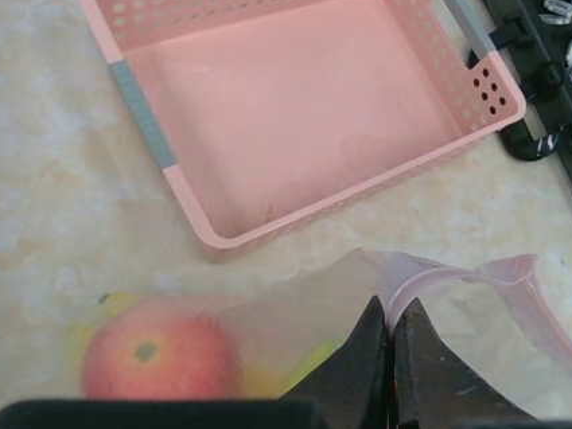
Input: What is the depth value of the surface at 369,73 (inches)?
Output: 21.7 inches or so.
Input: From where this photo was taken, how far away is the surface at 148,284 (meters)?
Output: About 0.446 meters from the camera.
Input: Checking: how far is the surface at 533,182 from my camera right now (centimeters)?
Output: I'd say 54.8 centimeters.
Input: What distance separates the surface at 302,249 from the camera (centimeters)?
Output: Its depth is about 47.8 centimeters.
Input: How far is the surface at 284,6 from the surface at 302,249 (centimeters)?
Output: It's about 23.1 centimeters.
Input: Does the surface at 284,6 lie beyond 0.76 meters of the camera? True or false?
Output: false
